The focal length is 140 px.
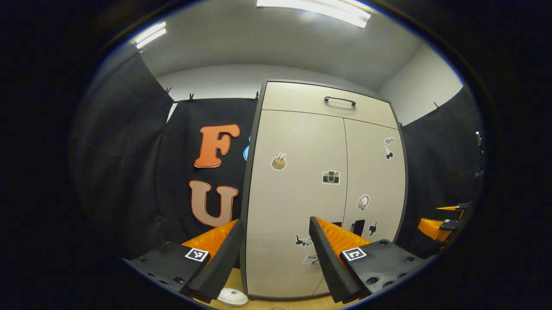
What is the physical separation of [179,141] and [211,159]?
293mm

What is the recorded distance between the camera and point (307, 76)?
1601 millimetres

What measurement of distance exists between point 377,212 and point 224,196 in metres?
0.726

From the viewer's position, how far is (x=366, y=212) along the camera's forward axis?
0.940 ft

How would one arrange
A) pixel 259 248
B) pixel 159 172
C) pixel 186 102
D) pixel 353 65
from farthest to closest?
pixel 353 65, pixel 186 102, pixel 159 172, pixel 259 248

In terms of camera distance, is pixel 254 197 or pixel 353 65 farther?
pixel 353 65

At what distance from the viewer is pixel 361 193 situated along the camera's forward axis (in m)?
0.309

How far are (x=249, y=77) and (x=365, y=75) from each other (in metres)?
1.727

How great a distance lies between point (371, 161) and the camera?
13.01 inches

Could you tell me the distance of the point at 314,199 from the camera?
321 mm

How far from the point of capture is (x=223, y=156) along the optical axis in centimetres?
78.0

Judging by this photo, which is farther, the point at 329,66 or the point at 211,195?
the point at 329,66

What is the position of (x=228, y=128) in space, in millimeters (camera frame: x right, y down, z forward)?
(-304, -213, 835)

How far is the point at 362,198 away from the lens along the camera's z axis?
30.5cm

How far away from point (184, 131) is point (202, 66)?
183.7 cm

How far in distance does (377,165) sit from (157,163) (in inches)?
42.81

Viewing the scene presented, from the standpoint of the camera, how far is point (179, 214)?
675mm

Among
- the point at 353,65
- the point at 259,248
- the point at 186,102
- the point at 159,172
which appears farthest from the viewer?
the point at 353,65

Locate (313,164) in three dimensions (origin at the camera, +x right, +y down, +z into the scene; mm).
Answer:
(98, 22, 346)

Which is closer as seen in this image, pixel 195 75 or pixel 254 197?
pixel 254 197

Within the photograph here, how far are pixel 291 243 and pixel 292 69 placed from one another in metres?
2.135

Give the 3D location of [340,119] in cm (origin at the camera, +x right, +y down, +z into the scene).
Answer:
(20.3, -13.3, 37.9)

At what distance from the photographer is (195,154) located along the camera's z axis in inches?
29.97
